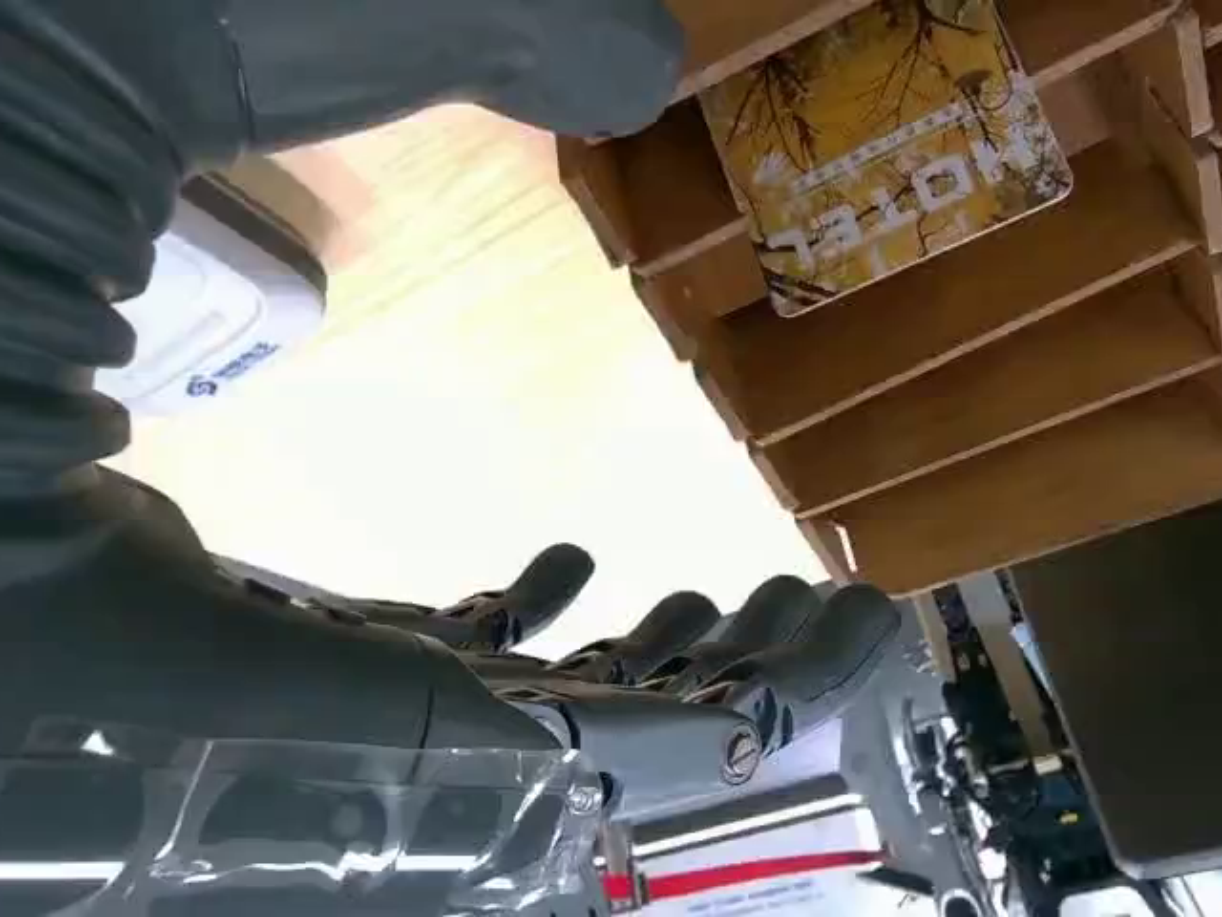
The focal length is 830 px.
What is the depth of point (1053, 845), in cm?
182.3
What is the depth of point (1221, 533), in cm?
19.9
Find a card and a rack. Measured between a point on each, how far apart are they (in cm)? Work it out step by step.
Card: at (884, 144), depth: about 15.3 cm
Rack: at (1100, 325), depth: about 19.5 cm
Gap across the image: about 6.7 cm
Depth gap = 19.5 - 15.3 = 4.2 cm
Straight-line distance = sqrt(gap across the image^2 + depth gap^2) = sqrt(6.7^2 + 4.2^2) = 7.9 cm
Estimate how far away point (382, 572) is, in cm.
47.2
